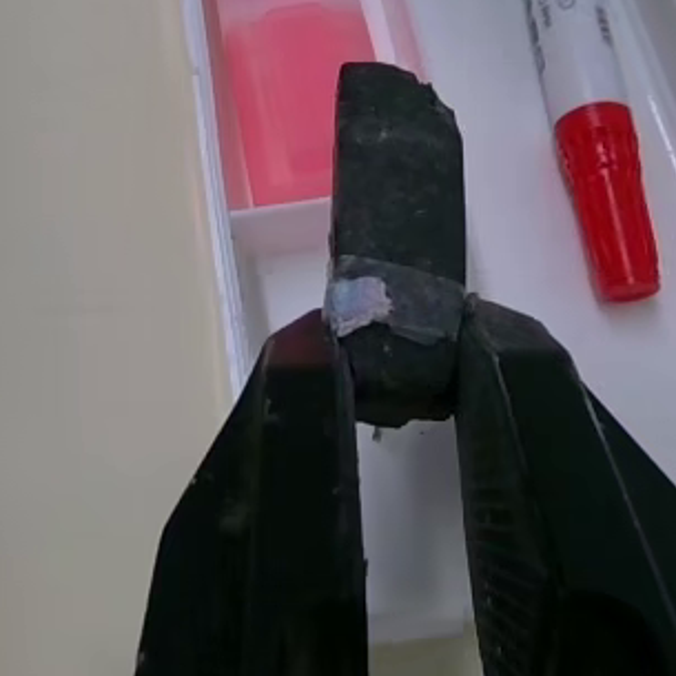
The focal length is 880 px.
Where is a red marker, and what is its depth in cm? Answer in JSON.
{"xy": [570, 34], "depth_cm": 15.7}
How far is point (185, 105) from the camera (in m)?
0.163
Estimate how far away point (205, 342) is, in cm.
14.5
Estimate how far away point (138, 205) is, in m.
0.156
